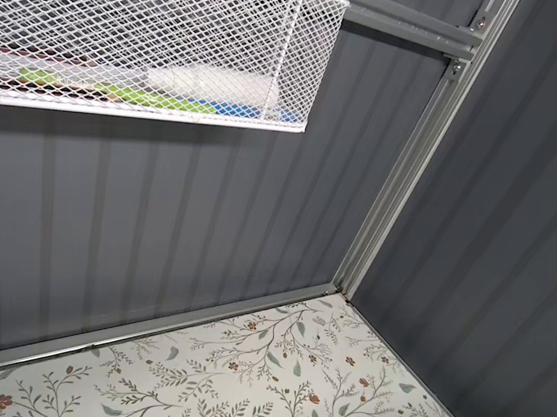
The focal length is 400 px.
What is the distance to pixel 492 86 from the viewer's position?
681 millimetres

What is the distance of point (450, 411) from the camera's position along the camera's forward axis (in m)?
0.72

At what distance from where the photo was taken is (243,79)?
0.36m

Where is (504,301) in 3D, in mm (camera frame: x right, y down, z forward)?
(342, 138, 662)

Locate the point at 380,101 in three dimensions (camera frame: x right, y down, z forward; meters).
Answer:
(0.147, -0.147, 0.653)

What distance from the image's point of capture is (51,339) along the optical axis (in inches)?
19.82

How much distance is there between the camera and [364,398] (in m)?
0.62

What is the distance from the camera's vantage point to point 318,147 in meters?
0.63

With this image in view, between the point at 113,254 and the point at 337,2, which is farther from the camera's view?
the point at 113,254

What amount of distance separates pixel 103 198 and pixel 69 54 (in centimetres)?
20.2

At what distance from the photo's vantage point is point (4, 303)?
1.459 ft

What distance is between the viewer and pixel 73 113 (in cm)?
38.9

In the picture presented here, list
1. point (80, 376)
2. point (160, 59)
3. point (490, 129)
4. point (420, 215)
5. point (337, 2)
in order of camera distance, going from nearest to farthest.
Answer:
point (160, 59) → point (337, 2) → point (80, 376) → point (490, 129) → point (420, 215)

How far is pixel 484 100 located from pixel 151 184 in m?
0.53

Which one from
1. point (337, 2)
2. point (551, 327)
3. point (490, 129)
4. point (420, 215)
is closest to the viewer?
point (337, 2)

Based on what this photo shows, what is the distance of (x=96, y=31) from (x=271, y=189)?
363 millimetres

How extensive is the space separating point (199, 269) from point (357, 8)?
39.0cm

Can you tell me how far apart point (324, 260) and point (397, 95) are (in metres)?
0.31

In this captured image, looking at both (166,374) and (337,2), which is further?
(166,374)

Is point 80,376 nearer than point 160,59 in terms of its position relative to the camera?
No

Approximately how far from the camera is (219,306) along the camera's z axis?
673mm

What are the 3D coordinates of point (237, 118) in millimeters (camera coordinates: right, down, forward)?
(-37, -70, 346)

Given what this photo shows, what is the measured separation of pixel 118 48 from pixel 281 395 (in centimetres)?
46.8
